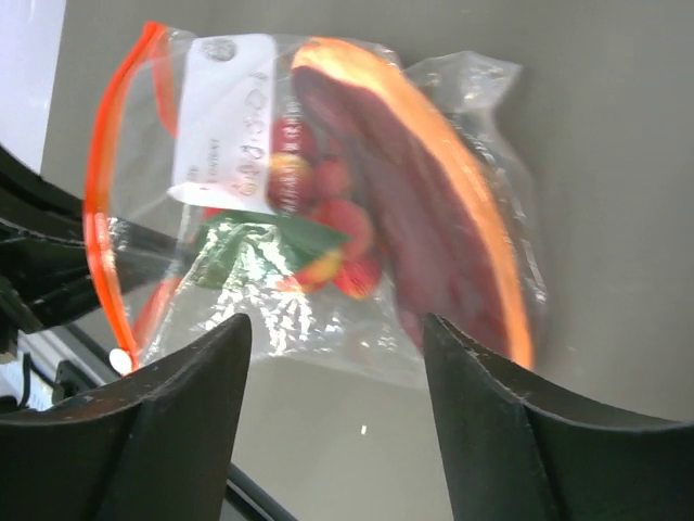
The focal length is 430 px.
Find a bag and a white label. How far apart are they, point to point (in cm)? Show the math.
Bag: pixel (331, 212), depth ≈ 24.3 cm
White label: pixel (228, 97), depth ≈ 24.0 cm
Offset across the image ≈ 8.7 cm
Depth offset = 24.3 − 24.0 = 0.3 cm
Distance = √(offset across the image² + depth offset²) = √(8.7² + 0.3²) = 8.7 cm
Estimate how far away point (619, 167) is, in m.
0.245
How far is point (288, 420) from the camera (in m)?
0.379
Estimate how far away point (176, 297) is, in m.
0.236
